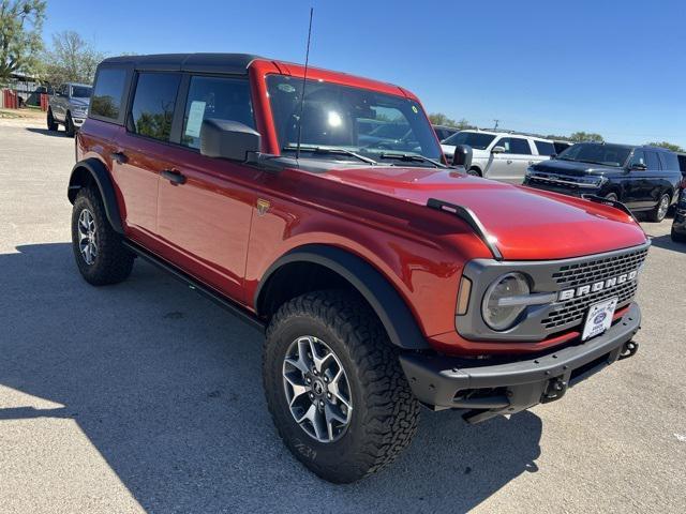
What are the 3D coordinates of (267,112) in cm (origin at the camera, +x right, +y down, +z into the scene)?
(-44, -85, 312)

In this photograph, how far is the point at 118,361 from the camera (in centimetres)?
359

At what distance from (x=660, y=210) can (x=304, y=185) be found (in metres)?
14.1

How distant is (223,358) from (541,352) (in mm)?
2286

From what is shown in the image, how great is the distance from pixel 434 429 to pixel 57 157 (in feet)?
46.0

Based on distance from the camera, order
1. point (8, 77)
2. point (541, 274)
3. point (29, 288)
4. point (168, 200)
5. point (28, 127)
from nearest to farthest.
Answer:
point (541, 274), point (168, 200), point (29, 288), point (28, 127), point (8, 77)

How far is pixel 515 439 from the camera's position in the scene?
3.16 m

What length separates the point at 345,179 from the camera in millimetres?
2717

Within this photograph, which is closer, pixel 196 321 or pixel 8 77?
pixel 196 321

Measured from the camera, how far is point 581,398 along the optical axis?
12.3 feet

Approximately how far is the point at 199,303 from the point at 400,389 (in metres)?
2.91

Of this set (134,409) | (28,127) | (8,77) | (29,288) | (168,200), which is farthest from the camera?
(8,77)

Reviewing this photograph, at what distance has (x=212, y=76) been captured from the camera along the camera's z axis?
355cm

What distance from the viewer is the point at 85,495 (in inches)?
92.9

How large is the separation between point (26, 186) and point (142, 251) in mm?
6660

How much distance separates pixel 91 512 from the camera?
2.27 metres

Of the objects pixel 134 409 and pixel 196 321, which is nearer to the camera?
pixel 134 409

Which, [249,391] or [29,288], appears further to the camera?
[29,288]

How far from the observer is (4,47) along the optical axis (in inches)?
1517

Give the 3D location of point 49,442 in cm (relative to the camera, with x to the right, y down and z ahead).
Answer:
(-149, 94, 269)

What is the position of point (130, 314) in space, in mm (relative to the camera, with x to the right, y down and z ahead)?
(-1763, 475, 4391)

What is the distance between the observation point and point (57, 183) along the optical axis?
10133 mm

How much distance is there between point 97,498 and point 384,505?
130 centimetres
